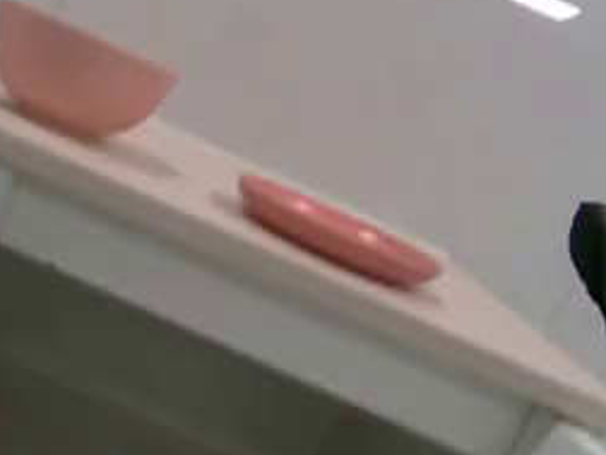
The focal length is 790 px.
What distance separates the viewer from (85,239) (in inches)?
18.72

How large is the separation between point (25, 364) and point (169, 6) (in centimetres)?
50.1

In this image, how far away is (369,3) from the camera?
1.02 metres

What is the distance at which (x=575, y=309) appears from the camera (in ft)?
3.49

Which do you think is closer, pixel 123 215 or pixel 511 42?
pixel 123 215

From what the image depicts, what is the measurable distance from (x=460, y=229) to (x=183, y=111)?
39.6cm

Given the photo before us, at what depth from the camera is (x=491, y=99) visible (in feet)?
3.40

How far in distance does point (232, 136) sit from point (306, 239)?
535 mm

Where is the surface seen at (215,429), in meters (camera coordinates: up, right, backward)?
(-0.262, -0.116, -1.006)

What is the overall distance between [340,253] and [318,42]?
567 mm

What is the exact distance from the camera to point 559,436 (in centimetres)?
49.4

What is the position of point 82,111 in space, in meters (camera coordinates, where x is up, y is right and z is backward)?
(0.080, -0.153, -0.532)

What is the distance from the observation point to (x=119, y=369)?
96.3 centimetres

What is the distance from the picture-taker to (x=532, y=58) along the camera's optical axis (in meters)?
1.03

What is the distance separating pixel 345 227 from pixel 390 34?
55.3 centimetres

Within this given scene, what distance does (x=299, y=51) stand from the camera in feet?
3.38

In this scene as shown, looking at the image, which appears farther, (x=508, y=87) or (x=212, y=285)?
(x=508, y=87)

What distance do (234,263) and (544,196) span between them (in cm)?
67.9

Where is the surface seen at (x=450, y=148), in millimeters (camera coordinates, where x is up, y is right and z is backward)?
(102, 186, -1044)

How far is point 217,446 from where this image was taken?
1.01 m

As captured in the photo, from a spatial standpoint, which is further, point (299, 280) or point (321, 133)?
point (321, 133)
